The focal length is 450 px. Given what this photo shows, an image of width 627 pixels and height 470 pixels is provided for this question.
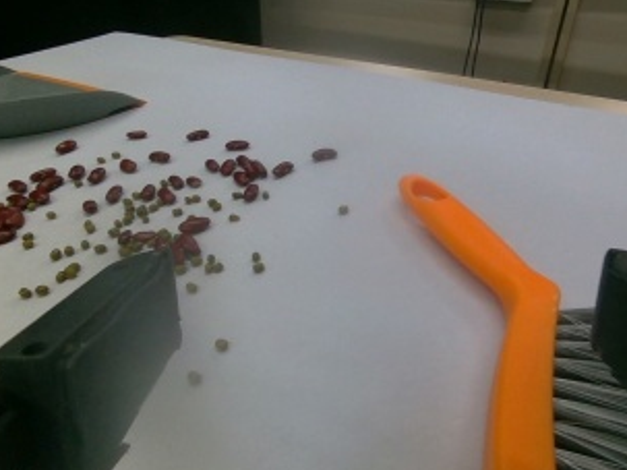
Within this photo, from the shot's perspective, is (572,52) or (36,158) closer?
(36,158)

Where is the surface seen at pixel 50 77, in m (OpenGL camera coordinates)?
(-0.256, 0.154, -0.457)

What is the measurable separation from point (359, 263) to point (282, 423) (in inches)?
3.33

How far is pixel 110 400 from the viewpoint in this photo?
7.0 cm

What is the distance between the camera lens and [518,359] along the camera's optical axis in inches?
5.72

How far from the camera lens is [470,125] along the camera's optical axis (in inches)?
13.18

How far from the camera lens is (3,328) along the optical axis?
0.624 feet

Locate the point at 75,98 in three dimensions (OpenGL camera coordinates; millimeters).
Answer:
(-180, 104, -353)

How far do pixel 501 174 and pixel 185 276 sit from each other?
195 millimetres

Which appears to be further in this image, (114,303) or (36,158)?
(36,158)

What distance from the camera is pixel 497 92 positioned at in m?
0.449

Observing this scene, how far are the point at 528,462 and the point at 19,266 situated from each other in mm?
228

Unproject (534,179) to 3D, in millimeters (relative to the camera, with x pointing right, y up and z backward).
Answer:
(136, 34, -266)

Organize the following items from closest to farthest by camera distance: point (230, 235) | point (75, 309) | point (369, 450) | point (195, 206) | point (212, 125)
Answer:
point (75, 309) → point (369, 450) → point (230, 235) → point (195, 206) → point (212, 125)

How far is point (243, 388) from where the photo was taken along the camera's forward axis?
0.524 ft

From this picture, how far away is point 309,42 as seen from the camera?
1.672 metres

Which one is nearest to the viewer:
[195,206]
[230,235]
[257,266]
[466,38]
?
[257,266]

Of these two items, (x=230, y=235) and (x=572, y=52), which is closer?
(x=230, y=235)

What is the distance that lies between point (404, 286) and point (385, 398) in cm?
5.7

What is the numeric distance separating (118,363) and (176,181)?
21.8 cm

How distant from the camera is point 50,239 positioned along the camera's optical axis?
239 millimetres

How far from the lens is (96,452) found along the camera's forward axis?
0.214ft

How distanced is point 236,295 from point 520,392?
0.118m
